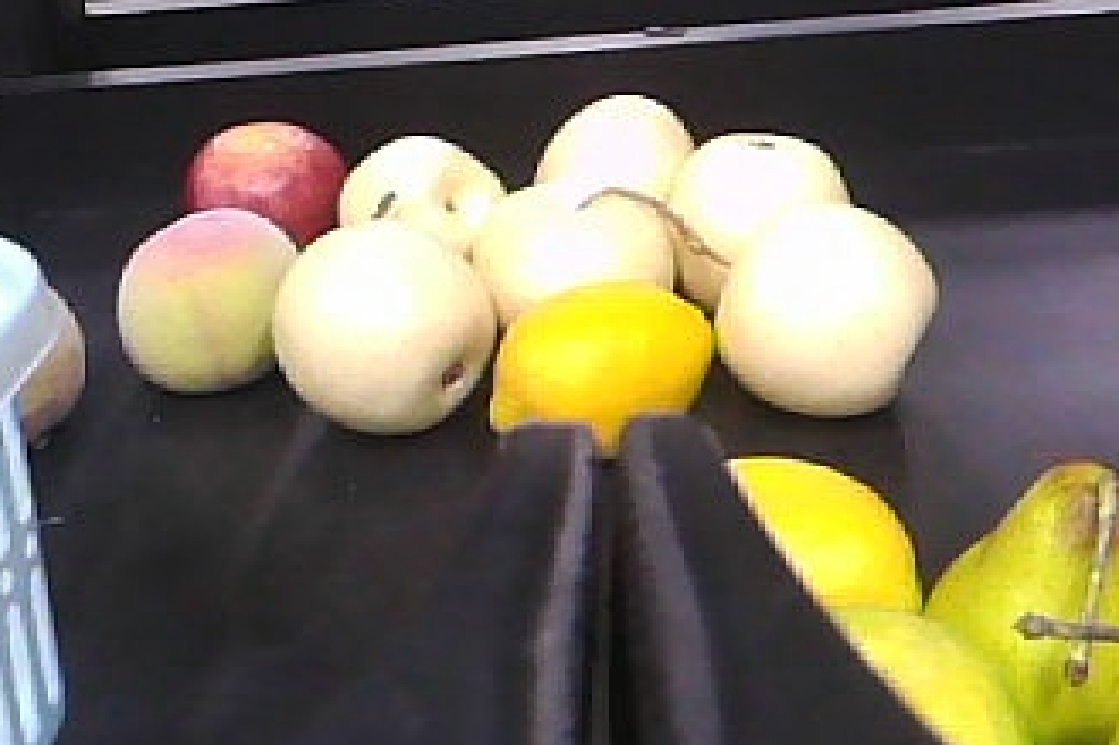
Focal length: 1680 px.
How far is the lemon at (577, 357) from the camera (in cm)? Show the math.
Real span ≈ 7.7 cm
Opposite edges: (503, 343), (703, 381)
Span in pixels = √((703 − 503)² + (381 − 343)²) = 204 px
Distance = focal length × real span ÷ span in pixels = 1680 × 7.7 ÷ 204 = 63.4 cm
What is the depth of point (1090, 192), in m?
0.81
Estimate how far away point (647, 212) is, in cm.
69.9
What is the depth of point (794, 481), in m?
0.51
